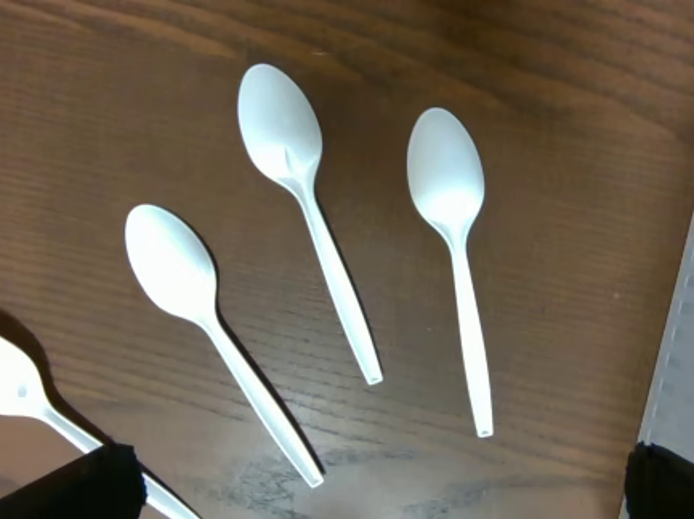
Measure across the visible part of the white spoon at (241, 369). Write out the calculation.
Physical span ≈ 17.0 cm
Opposite edges: (134, 208), (318, 484)
Apparent span = √((318 - 134)² + (484 - 208)²) = 332 px
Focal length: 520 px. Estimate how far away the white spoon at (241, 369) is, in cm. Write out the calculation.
Distance = focal length · physical span / apparent span = 520 · 17.0 / 332 = 26.6 cm
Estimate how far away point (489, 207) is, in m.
0.265
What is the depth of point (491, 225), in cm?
26.6
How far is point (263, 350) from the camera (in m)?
0.268
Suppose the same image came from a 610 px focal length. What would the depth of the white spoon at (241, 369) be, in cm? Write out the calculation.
Distance = focal length · physical span / apparent span = 610 · 17.0 / 332 = 31.2 cm
